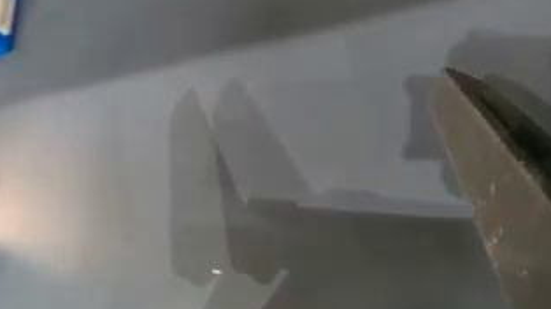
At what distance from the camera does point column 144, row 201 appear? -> 20.6cm
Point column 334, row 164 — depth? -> 18.8cm
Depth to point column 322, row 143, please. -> 19.1cm
